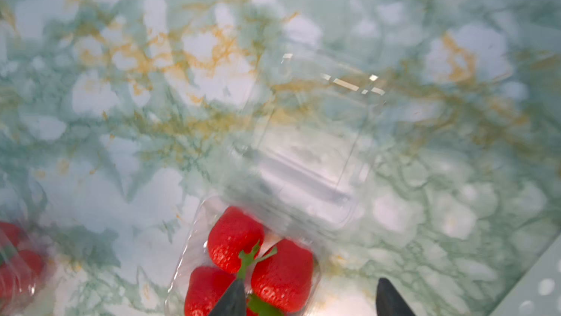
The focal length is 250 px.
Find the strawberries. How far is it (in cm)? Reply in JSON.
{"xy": [233, 237], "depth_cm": 17.3}
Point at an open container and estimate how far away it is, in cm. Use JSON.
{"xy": [199, 218], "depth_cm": 20.8}
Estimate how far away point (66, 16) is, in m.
0.250
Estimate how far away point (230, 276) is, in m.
0.185
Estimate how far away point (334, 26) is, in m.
0.185
